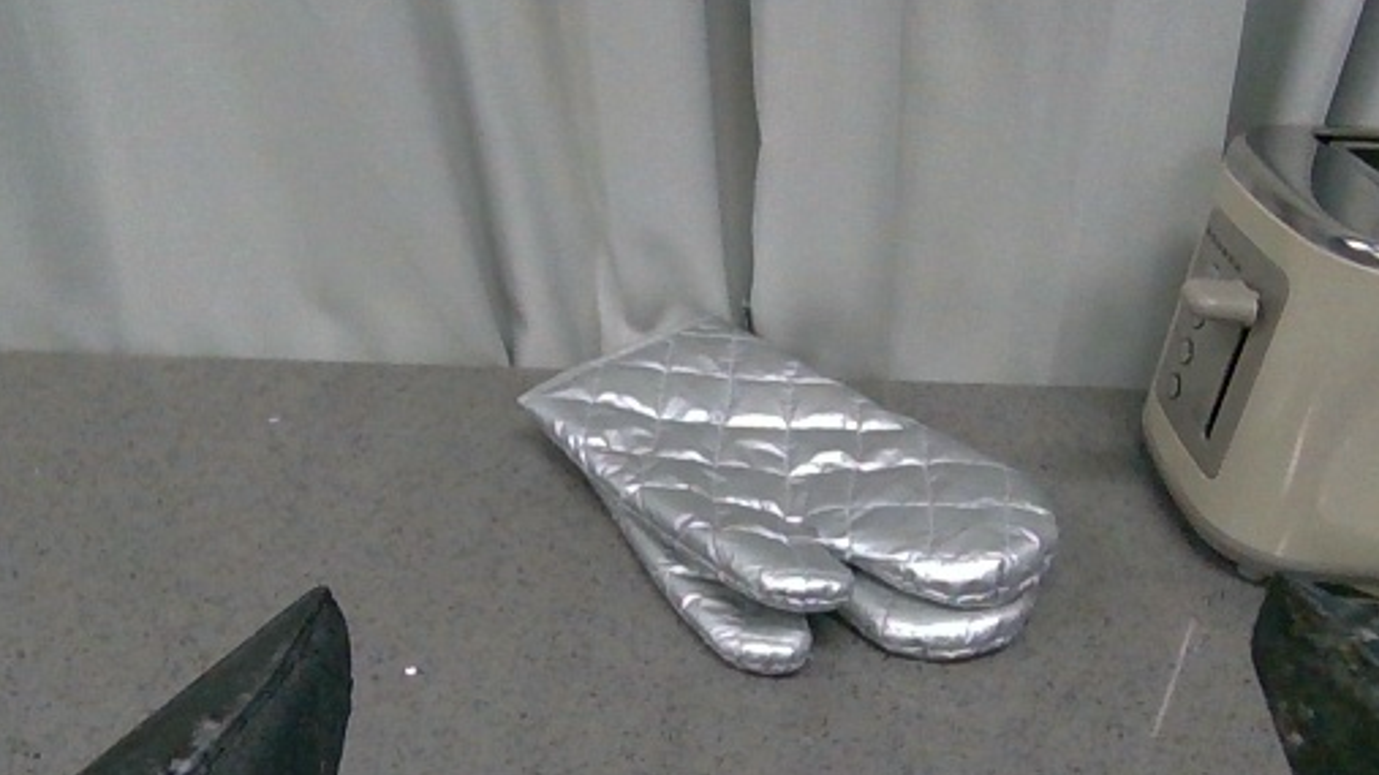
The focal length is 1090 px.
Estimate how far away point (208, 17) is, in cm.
58.4
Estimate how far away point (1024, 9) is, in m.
0.57
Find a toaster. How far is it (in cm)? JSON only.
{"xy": [1350, 422], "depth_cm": 47.3}
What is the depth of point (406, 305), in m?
0.68
